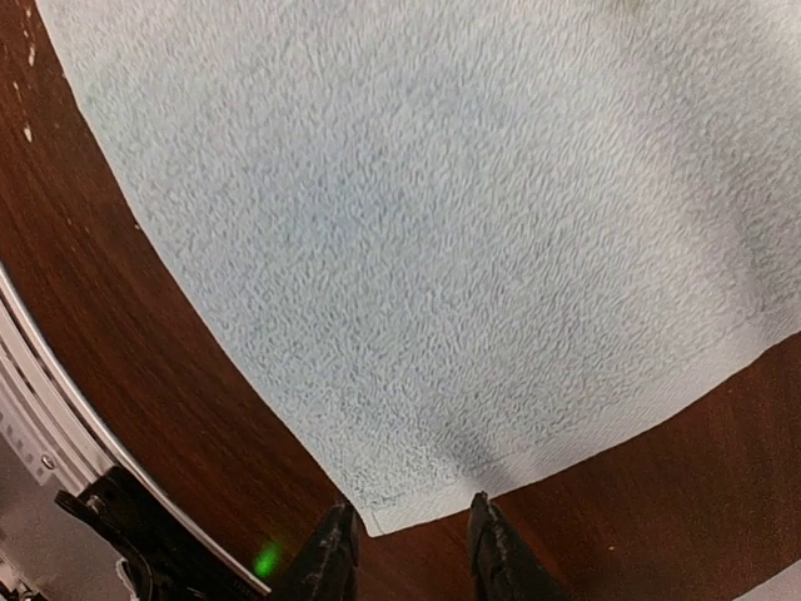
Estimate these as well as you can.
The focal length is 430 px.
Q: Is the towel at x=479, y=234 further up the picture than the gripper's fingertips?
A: yes
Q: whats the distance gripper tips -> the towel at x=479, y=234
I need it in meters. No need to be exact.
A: 0.07 metres
